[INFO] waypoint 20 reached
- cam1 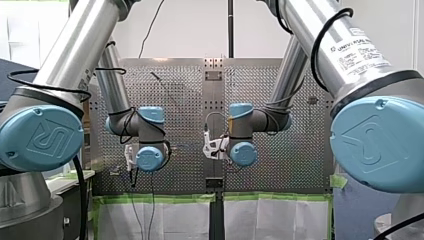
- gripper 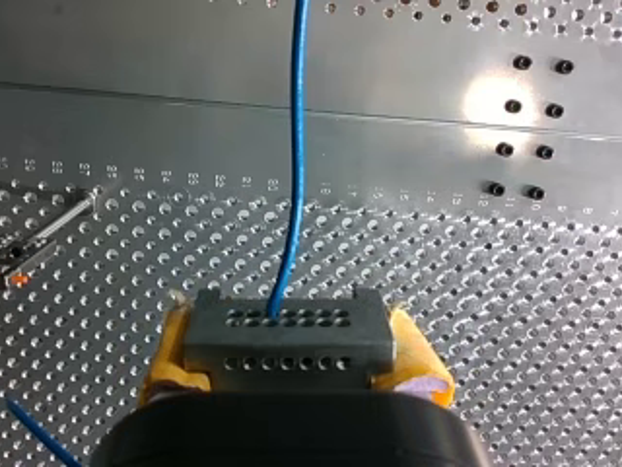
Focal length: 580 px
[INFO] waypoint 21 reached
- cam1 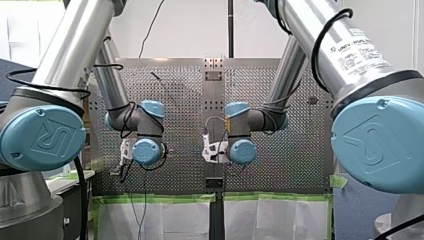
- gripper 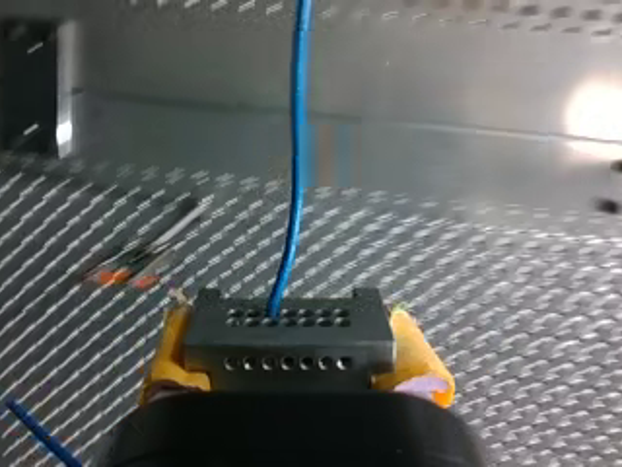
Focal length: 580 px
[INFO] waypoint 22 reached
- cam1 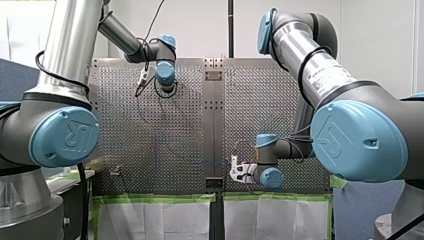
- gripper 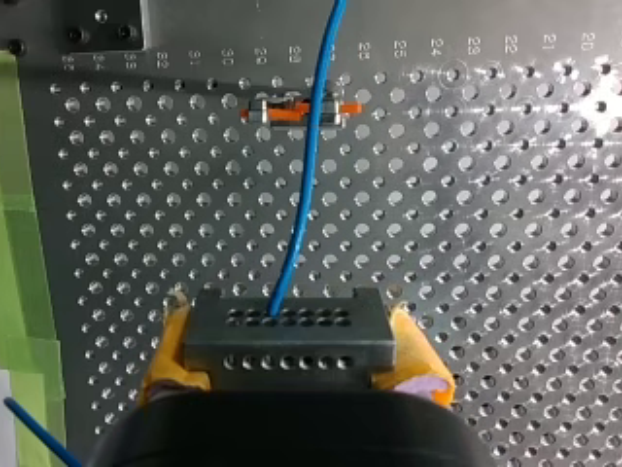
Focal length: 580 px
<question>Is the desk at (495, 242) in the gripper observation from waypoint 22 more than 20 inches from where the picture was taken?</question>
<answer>no</answer>
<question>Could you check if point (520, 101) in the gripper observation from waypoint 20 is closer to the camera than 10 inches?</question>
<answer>no</answer>
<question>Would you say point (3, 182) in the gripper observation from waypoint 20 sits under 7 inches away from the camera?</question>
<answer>no</answer>
